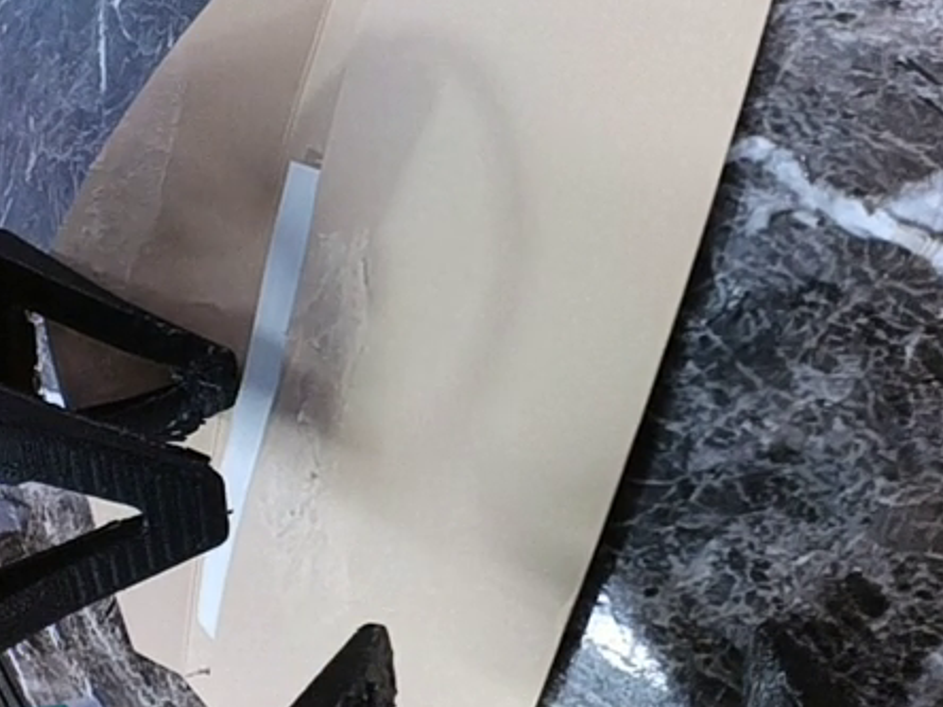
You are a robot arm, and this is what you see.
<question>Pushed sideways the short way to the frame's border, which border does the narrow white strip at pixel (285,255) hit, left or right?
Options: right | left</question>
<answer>left</answer>
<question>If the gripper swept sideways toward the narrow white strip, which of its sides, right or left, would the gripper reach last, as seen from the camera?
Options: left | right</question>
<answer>left</answer>
